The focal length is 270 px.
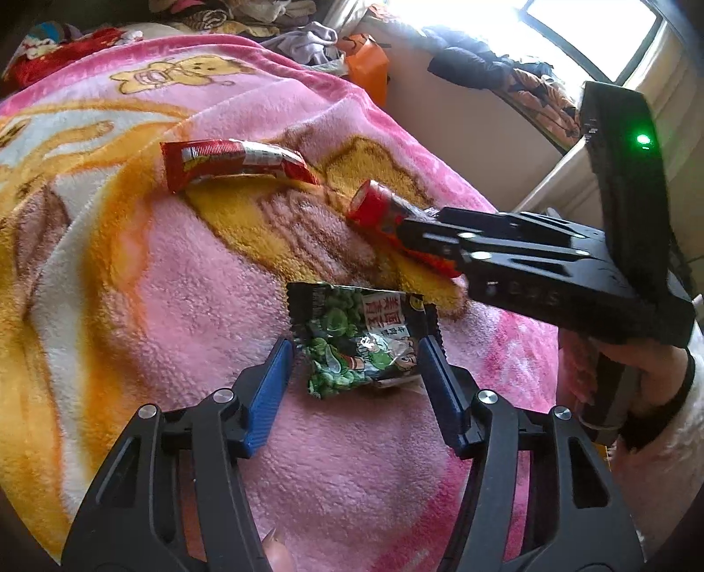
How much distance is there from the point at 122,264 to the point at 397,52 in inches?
66.78

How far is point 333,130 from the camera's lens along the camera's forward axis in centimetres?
22.3

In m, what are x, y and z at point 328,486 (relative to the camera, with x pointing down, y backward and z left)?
(0.082, -0.084, 0.009)

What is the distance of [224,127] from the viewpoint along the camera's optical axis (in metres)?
0.16

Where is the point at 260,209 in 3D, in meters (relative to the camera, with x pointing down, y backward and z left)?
(-0.041, -0.147, 0.053)

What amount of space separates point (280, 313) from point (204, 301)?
0.04 meters

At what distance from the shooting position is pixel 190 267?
0.11 m

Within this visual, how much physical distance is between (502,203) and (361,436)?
1528mm

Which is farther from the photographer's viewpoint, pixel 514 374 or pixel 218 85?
pixel 218 85

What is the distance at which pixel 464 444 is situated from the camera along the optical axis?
0.204 ft

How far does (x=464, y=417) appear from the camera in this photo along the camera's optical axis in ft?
0.23

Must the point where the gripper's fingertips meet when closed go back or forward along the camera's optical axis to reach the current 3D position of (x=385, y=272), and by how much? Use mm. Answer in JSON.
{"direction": "forward", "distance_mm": 33}

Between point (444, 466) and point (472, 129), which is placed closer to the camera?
point (444, 466)

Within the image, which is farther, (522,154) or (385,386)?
(522,154)

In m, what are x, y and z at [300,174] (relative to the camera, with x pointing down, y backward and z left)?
(-0.072, -0.173, 0.035)

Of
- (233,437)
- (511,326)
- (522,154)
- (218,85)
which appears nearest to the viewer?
(233,437)

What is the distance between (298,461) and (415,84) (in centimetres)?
164.9

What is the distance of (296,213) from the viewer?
0.16 meters

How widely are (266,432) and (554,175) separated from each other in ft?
4.23

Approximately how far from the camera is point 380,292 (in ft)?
0.43

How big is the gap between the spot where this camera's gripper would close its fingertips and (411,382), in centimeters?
3.5

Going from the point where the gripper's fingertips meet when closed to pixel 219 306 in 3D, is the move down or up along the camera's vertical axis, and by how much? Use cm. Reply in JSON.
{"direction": "up", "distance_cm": 2.4}

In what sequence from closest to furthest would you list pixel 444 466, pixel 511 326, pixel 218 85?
pixel 444 466, pixel 511 326, pixel 218 85

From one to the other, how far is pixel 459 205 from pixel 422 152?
3.19 inches

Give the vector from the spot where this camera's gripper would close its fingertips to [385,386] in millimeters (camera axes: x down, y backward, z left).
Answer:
(13, 17, -15)

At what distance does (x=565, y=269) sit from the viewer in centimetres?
7.8

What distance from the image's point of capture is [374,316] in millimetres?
127
